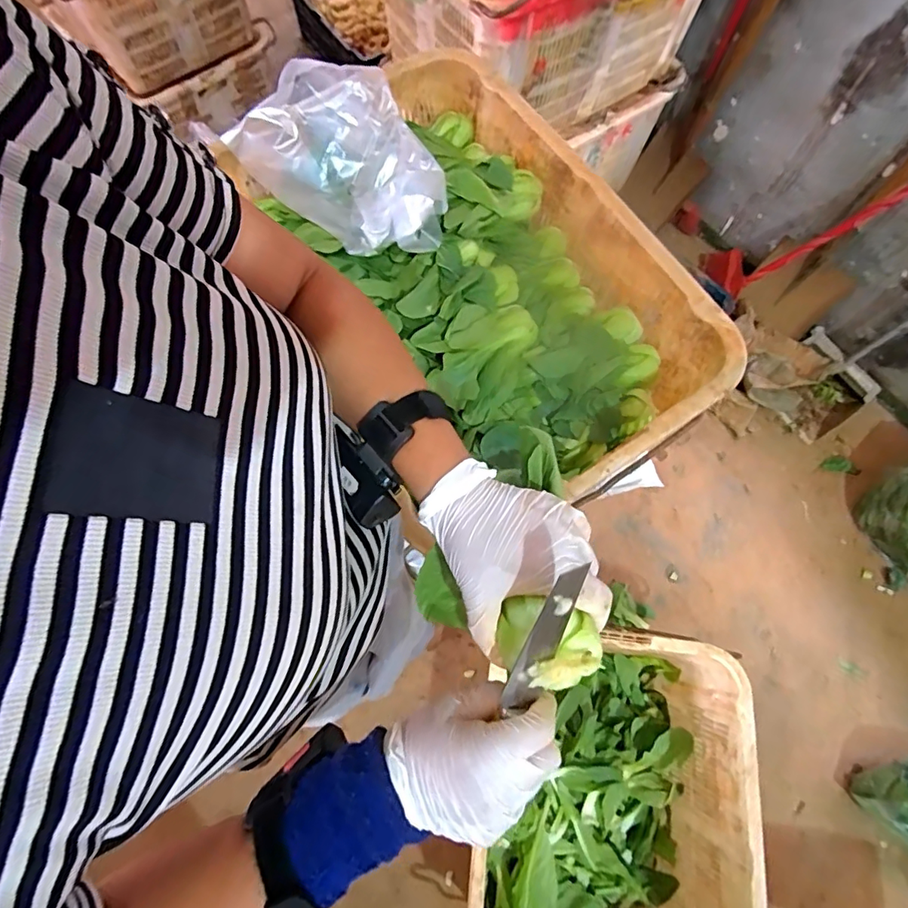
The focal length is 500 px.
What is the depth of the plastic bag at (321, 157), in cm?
73.3
